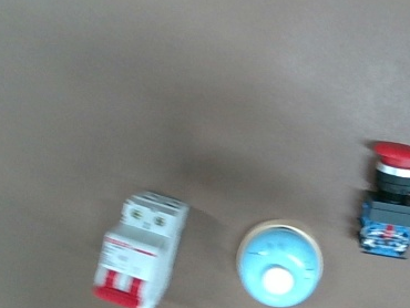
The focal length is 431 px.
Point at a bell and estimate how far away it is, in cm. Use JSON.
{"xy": [278, 264], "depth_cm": 29.9}
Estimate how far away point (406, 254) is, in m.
0.329
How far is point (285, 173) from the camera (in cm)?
32.8
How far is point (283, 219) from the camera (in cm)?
33.4
